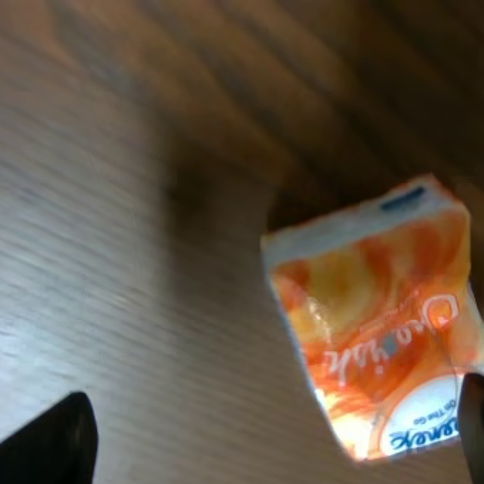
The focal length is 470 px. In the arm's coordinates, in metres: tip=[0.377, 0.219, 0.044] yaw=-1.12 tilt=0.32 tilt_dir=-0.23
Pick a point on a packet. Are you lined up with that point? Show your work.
Packet: at (369, 266)
Where the gripper would land: (229, 334)
Gap right in the picture ≈ 0.032 m
Gap up in the picture ≈ 0.028 m
Picture right, in the arm's axes = (cos(yaw), sin(yaw)) = (cos(-1.12), sin(-1.12)) = (0.436, -0.900)
Picture up, in the arm's axes = (-sin(yaw), cos(yaw)) = (0.900, 0.436)
Move = gap right · picture right + gap up · picture up = 0.032 · (0.436, -0.900) + 0.028 · (0.900, 0.436) = (0.039, -0.017) m
New position = tip + move = (0.377, 0.219) + (0.039, -0.017) = (0.416, 0.202) m
Distance to move = √(0.039² + (-0.017)²) = 0.043 m
Lined up (within 0.02 m)? 0.043 ≥ 0.02, so no
